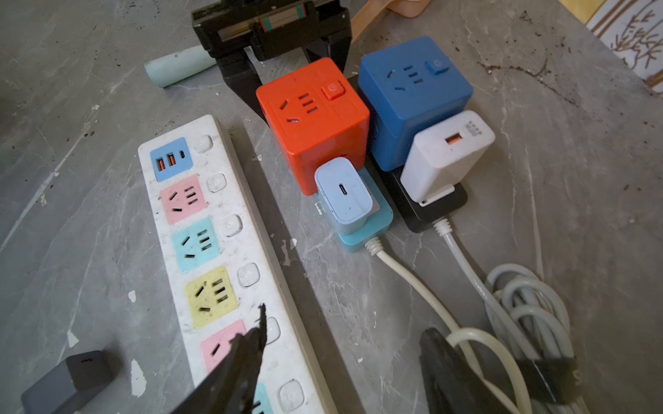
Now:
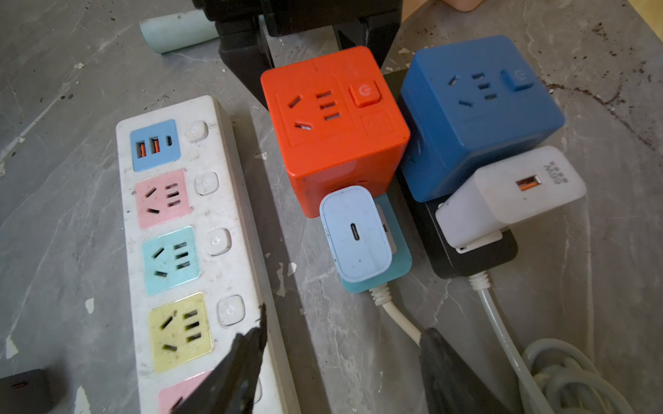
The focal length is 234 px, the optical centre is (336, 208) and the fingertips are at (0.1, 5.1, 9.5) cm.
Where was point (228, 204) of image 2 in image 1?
[236, 196]
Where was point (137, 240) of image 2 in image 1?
[168, 234]
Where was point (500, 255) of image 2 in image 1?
[454, 202]
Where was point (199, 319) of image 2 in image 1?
[224, 285]
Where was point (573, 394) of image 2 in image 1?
[520, 295]
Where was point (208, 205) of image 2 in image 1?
[220, 199]
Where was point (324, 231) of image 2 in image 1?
[320, 194]
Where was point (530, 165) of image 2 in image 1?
[454, 125]
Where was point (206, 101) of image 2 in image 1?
[208, 119]
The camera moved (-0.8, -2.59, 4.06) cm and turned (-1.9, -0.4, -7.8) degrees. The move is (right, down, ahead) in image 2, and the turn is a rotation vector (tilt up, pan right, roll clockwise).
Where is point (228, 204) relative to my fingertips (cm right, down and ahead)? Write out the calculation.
Match in image 1: (236, 196)
Lens distortion: small
Corrected for the turn = (236, 196) rotated by (1.9, 0.4, 7.8) degrees = (241, 175)
Parallax in y = 175 − 204 = -29 px
Pixels from centre = 175 − 208 = -33 px
Depth = (focal length × move down − pixels from centre × move ahead) / parallax = (234 × (-2.59) − (-33) × 4.06) / (-29) = (-606.06 − (-133.98)) / (-29) = -472.08 / (-29) = 16.3 cm
Right of the camera = (x − centre x) × depth / focal length = (228 − 336) × 16.3 / 234 = -7.5 cm
Down from the camera = (y − centre y) × depth / focal length = (204 − 208) × 16.3 / 234 = -0.3 cm
Offset = (right, down, depth) − fingertips = (-7.5, -0.3, 16.3) − (0.1, 5.1, 9.5) = (-7.6, -5.4, 6.8) cm
Between the fingers? no
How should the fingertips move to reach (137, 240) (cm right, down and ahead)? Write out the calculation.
Match in image 1: (168, 234)
Lens distortion: small
Corrected for the turn = (168, 234) rotated by (1.9, 0.4, 7.8) degrees = (169, 203)
Parallax in y = 203 − 240 = -37 px
Pixels from centre = 203 − 208 = -5 px
Depth = (focal length × move down − pixels from centre × move ahead) / parallax = (234 × (-2.59) − (-5) × 4.06) / (-37) = (-606.06 − (-20.3)) / (-37) = -585.76 / (-37) = 15.8 cm
Right of the camera = (x − centre x) × depth / focal length = (137 − 336) × 15.8 / 234 = -13.4 cm
Down from the camera = (y − centre y) × depth / focal length = (240 − 208) × 15.8 / 234 = 2.2 cm
Offset = (right, down, depth) − fingertips = (-13.4, 2.2, 15.8) − (0.1, 5.1, 9.5) = (-13.5, -2.9, 6.3) cm
Between the fingers? no
